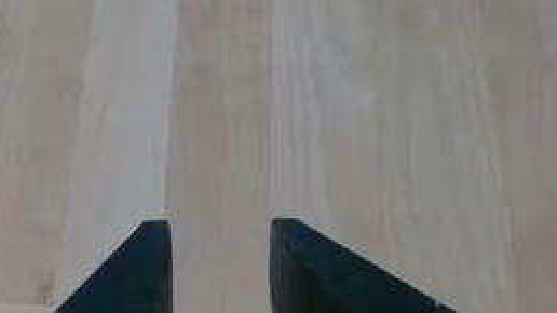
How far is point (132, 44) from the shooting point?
1.131 feet

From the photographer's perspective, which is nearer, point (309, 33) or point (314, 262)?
point (314, 262)

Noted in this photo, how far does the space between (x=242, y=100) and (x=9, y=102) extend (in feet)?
0.393

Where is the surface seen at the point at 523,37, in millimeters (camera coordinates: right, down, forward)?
(105, -52, 325)

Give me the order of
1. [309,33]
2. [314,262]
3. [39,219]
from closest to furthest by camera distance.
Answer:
[314,262]
[39,219]
[309,33]

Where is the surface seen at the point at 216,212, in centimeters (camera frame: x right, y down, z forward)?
(-2.8, 2.4, 30.9)

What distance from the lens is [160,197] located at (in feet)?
1.028

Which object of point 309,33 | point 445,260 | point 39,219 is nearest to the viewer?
point 445,260

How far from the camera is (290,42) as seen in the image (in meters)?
0.336

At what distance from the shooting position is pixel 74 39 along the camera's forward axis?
13.74 inches

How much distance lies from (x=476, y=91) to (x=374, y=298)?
0.827 ft

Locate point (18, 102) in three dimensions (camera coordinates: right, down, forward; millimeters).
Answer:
(-131, -27, 338)

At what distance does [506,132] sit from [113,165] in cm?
17.1

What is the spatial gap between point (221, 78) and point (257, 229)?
0.076 meters

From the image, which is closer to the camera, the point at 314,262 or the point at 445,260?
the point at 314,262

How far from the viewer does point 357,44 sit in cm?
33.2

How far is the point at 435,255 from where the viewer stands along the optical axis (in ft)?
0.965

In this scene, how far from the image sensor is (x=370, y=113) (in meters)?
0.319

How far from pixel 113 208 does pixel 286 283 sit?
22.7 centimetres

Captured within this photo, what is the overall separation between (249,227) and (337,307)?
8.92 inches

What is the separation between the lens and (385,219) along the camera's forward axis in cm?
30.1

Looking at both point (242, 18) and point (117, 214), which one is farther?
point (242, 18)

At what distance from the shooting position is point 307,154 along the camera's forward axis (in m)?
0.315
